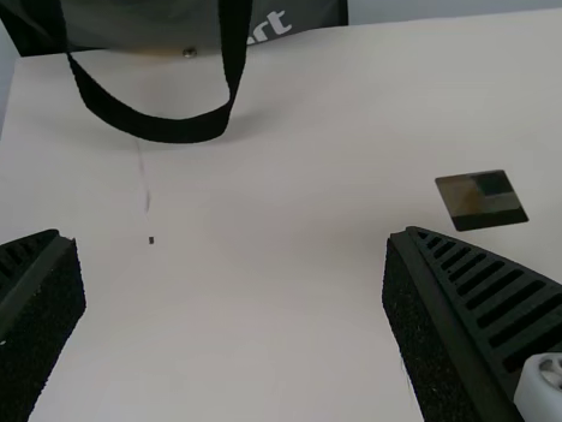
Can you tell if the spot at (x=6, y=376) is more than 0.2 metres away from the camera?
Nope.
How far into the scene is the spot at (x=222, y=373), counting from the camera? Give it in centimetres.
About 30.5 centimetres.
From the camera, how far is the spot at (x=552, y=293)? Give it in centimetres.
About 8.8 centimetres.
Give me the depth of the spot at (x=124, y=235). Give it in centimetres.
About 35.4 centimetres.
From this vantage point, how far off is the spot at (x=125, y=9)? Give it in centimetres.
About 27.6 centimetres.
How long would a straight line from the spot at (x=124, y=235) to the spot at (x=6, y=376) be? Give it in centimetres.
About 28.2 centimetres.
